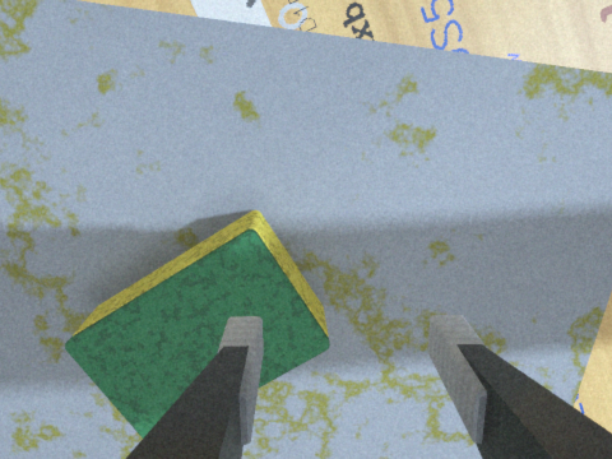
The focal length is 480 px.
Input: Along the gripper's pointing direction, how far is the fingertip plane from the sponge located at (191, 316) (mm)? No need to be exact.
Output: 83 mm.
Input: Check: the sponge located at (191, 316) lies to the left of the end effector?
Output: Yes.
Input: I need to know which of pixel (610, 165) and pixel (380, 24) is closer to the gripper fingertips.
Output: Pixel (380, 24).
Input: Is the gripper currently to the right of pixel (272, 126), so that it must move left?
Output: Yes.
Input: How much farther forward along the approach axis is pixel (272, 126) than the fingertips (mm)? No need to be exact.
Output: 120 mm.
